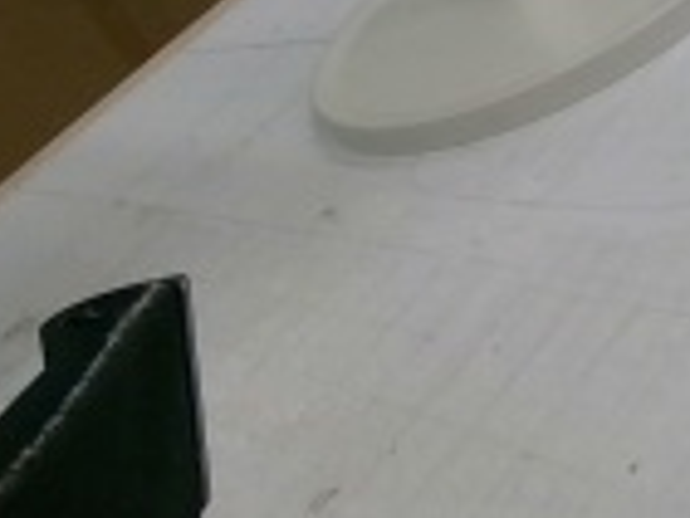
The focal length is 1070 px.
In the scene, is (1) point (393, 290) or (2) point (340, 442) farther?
(1) point (393, 290)

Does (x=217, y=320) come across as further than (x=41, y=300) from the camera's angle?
No

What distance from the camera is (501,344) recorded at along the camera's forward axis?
0.903 ft

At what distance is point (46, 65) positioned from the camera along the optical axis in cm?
207.5

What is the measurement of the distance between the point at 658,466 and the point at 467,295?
3.85 inches

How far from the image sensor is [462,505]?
237 mm

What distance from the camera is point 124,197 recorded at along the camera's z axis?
522 millimetres

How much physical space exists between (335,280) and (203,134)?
0.671ft

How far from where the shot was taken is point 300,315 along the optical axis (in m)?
0.344

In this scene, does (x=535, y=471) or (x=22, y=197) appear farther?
(x=22, y=197)

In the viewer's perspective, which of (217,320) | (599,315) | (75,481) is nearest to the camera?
(75,481)

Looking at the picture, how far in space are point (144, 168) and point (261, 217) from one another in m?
0.140

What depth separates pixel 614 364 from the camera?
24.5cm

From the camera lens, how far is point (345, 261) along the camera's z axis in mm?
356

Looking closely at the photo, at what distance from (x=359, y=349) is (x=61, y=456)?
0.774 feet

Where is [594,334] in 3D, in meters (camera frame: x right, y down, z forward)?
(0.062, 0.019, 0.257)

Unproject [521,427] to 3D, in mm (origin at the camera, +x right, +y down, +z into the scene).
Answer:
(42, 40, 246)

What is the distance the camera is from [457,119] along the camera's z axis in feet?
1.217

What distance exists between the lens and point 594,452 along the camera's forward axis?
0.227 meters

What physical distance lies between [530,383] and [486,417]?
14 millimetres

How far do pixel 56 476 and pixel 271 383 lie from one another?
24.9 cm

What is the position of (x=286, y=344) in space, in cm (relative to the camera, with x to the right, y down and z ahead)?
(-1.7, 2.7, 33.7)

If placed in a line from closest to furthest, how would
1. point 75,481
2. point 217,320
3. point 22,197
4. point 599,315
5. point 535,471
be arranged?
point 75,481, point 535,471, point 599,315, point 217,320, point 22,197
